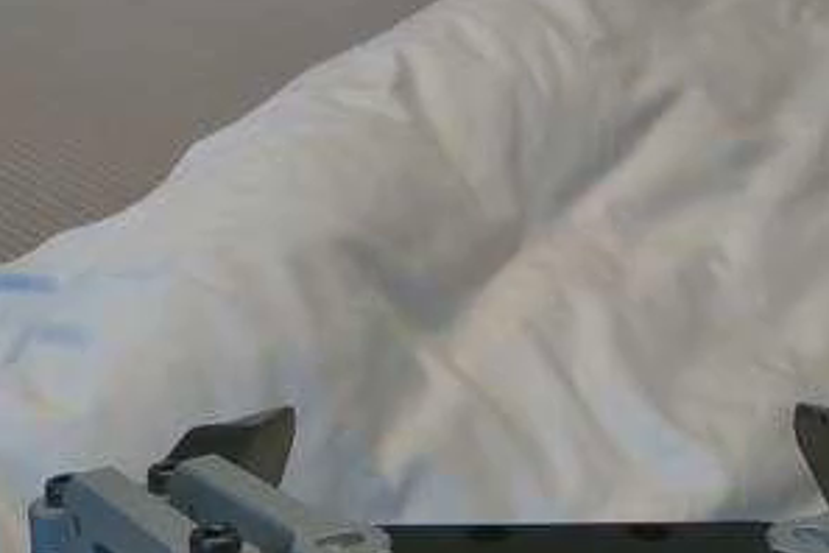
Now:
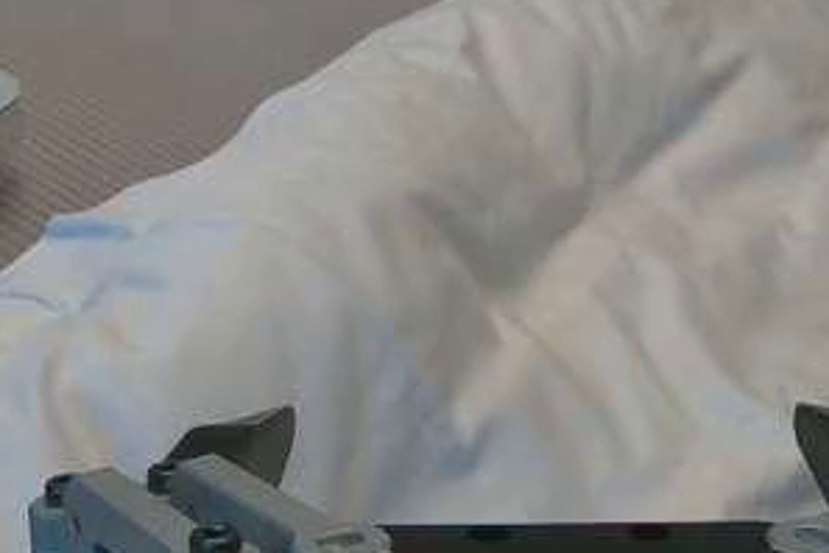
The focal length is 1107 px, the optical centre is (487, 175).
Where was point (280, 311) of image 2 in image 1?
[202, 362]
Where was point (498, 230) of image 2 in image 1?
[427, 269]
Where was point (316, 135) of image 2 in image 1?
[243, 180]
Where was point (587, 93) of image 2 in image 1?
[520, 128]
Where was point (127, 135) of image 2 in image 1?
[63, 175]
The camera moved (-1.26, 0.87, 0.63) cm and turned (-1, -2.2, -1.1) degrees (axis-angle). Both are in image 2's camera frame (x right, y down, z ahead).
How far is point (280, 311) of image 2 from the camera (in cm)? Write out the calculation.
Same point in image 1: (202, 362)
Lens distortion: small
Corrected for the turn = (202, 362) rotated by (1, 2.2, 1.1) degrees = (244, 336)
Shift in x = 244 - 280 = -36 px
Pixels from centre = 244 - 487 = -243 px
Depth = (focal length × move right - pixels from centre × move ahead) / shift = (1107 × (-1.26) - (-243) × 0.63) / (-36) = (-1394.82 - (-153.09)) / (-36) = -1241.73 / (-36) = 34.5 cm
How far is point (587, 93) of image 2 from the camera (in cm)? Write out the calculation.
Same point in image 1: (520, 128)
Lens distortion: small
Corrected for the turn = (520, 128) rotated by (1, 2.2, 1.1) degrees = (564, 110)
Shift in x = 564 - 587 = -23 px
Pixels from centre = 564 - 487 = 77 px
Depth = (focal length × move right - pixels from centre × move ahead) / shift = (1107 × (-1.26) - 77 × 0.63) / (-23) = (-1394.82 - 48.51) / (-23) = -1443.33 / (-23) = 62.8 cm
